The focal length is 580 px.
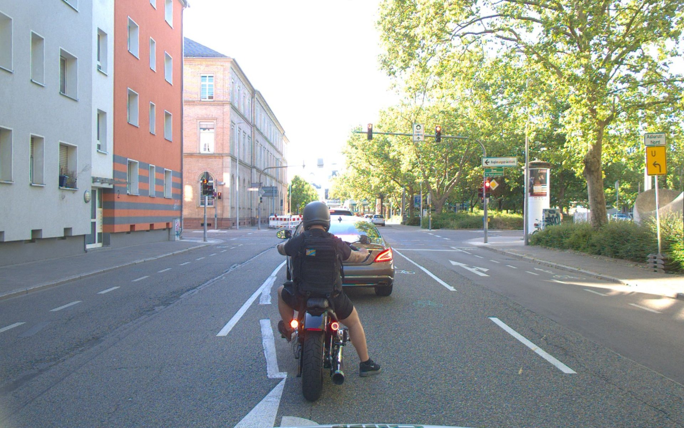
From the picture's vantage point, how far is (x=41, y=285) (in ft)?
39.7

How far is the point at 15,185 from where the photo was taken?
15.0 meters

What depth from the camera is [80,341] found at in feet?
23.4

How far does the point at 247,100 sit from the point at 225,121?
31.6 feet

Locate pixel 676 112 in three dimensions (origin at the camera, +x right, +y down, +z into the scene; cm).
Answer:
(1196, -340, 2093)

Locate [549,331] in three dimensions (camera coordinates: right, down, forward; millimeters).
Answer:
(2671, 1525, 7622)

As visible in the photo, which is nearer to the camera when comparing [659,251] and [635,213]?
[659,251]

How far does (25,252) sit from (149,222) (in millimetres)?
10044

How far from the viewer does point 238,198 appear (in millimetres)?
48546

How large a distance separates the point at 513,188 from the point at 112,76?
162 feet

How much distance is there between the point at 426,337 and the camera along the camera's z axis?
281 inches

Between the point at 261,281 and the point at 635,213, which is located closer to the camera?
the point at 261,281

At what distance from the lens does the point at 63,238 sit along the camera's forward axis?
1833cm

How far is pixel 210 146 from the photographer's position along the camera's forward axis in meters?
54.1

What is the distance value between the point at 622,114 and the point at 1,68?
73.8 ft

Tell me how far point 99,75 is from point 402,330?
1717cm

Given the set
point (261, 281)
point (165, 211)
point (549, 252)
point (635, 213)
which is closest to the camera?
point (261, 281)

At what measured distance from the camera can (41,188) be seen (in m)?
16.3

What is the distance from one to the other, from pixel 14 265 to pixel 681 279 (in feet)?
54.4

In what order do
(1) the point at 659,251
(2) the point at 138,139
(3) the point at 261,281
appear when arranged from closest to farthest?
(3) the point at 261,281 → (1) the point at 659,251 → (2) the point at 138,139

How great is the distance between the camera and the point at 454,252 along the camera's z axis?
23.0 metres

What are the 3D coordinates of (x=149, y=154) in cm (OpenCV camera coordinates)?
(-890, -240, 2583)

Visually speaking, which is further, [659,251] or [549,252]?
[549,252]
